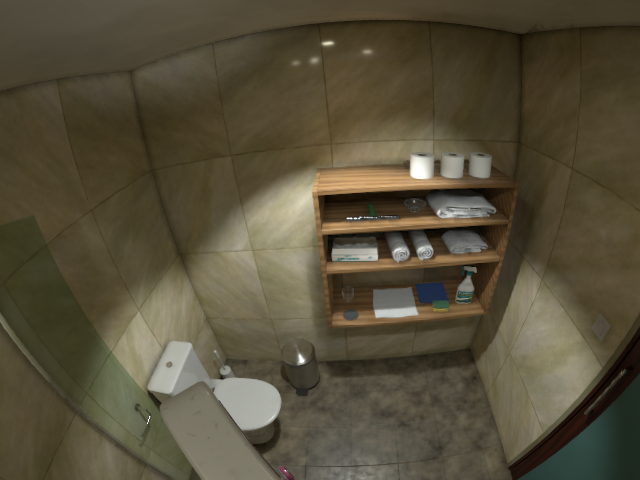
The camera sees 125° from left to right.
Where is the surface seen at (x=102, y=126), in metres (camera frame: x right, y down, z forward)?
(-1.064, -0.555, 1.085)

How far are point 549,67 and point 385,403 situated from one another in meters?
2.312

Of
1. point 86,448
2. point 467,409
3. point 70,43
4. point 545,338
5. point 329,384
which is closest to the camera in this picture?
point 70,43

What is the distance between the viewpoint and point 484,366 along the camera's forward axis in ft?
6.147

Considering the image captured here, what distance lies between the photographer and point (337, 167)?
4.881 feet

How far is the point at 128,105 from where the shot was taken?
126.3 centimetres

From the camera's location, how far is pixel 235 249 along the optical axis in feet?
5.874

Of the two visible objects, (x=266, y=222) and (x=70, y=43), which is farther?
(x=266, y=222)

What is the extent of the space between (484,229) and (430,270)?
0.451 meters

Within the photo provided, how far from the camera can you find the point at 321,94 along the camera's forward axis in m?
1.310

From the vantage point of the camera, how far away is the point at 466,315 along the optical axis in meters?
1.540

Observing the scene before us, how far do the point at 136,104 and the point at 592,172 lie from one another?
89.28 inches

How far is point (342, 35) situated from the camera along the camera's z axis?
1153 millimetres

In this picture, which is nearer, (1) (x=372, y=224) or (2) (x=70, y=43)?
(2) (x=70, y=43)

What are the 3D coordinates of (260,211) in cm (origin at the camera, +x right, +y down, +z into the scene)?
(-34.0, -16.3, 164.9)

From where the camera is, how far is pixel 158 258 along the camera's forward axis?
62.49 inches

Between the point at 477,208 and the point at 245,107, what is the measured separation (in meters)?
1.251

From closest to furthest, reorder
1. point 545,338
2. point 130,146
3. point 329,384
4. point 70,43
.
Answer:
point 70,43 < point 545,338 < point 130,146 < point 329,384

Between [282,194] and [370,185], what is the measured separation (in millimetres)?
566

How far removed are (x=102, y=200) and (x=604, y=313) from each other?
7.354ft

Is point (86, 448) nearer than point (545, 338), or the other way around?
point (86, 448)

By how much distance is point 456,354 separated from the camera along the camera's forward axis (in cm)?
216.6

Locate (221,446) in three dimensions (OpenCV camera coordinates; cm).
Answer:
(-10.1, 21.2, 23.8)
